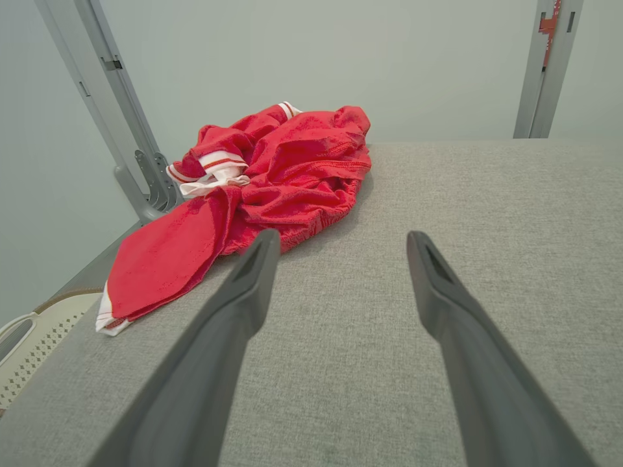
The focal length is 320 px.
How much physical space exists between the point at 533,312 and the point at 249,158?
329mm

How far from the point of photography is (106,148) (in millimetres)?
851

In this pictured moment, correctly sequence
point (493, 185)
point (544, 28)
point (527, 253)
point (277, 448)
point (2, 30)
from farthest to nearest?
point (2, 30)
point (544, 28)
point (493, 185)
point (527, 253)
point (277, 448)

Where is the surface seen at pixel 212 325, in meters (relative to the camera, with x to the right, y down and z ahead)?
(-0.022, 0.021, 0.074)

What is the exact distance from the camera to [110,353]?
0.244 metres

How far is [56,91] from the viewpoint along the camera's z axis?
73.3cm

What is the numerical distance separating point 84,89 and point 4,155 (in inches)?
9.65

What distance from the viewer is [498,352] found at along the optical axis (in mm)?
63

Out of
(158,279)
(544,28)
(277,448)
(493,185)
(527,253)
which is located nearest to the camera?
(277,448)

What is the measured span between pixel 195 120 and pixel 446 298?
937 mm

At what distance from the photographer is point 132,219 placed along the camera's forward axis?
3.105 feet

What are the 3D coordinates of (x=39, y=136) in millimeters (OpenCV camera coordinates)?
(-603, -215, 711)

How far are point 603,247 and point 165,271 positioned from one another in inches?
13.98

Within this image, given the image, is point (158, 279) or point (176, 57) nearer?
point (158, 279)

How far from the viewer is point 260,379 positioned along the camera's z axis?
0.205 m

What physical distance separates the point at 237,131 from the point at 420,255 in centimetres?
31.3

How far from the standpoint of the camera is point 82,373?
0.775ft

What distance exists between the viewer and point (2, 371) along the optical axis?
57.0 cm

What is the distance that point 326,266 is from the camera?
26.3 cm

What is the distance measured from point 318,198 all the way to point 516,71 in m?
0.614

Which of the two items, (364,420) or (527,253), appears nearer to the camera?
(364,420)

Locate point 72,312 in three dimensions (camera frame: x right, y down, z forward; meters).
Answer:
(-0.494, 0.163, 0.678)

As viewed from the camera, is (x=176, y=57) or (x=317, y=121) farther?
(x=176, y=57)
